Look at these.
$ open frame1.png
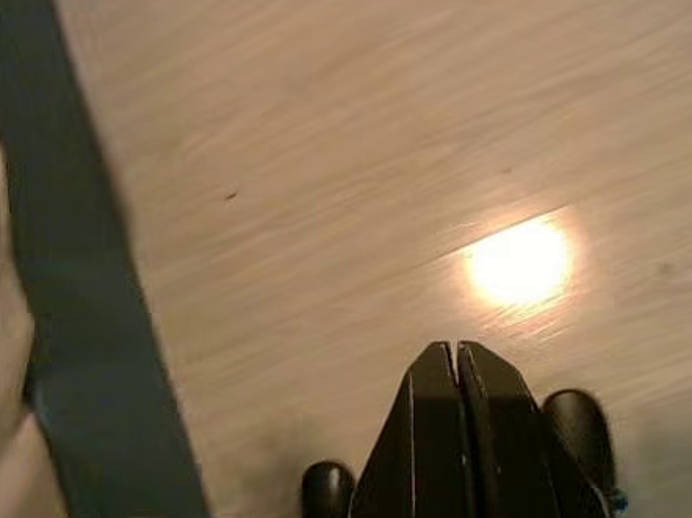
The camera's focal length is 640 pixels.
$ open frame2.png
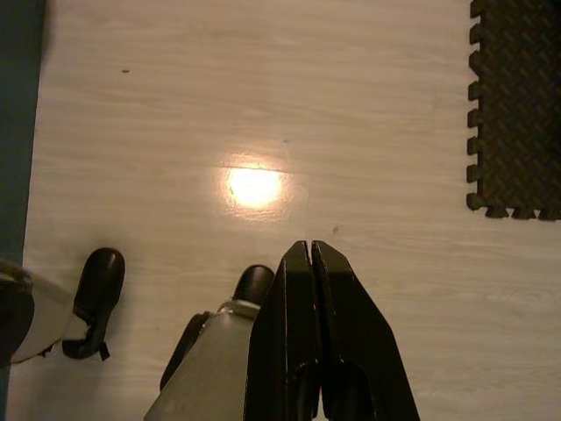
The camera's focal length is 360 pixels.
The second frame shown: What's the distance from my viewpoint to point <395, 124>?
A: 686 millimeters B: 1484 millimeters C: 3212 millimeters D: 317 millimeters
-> A
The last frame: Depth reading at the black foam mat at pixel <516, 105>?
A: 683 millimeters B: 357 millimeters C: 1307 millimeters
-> A
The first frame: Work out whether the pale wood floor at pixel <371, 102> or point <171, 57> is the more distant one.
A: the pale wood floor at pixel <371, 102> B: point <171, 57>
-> B
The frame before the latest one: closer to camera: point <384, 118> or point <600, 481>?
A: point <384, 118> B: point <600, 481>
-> B
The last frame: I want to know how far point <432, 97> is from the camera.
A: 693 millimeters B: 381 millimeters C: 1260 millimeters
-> A
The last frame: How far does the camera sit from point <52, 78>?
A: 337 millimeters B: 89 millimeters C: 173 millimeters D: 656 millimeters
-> D
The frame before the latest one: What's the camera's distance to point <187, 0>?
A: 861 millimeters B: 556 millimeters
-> A
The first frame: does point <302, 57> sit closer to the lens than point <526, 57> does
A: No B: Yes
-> A
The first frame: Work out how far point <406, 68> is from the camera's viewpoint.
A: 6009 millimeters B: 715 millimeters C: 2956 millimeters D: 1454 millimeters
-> B
